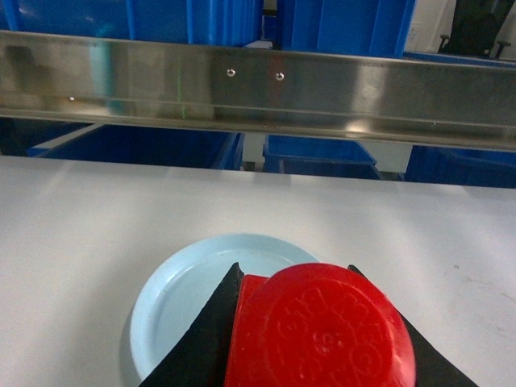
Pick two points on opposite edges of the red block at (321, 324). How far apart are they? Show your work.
True size ~ 3.5 cm
Endpoints: (234, 324), (405, 324)
Size in the image = 405 - 234 = 171 px
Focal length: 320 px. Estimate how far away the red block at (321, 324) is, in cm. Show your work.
Distance from the camera = focal length * true size / size in the image = 320 * 3.5 / 171 = 6.5 cm
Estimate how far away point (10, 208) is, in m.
0.392
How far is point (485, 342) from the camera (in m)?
0.293
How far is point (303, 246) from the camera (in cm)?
37.2
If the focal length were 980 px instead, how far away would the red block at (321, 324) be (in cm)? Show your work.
Distance from the camera = focal length * true size / size in the image = 980 * 3.5 / 171 = 20.1 cm
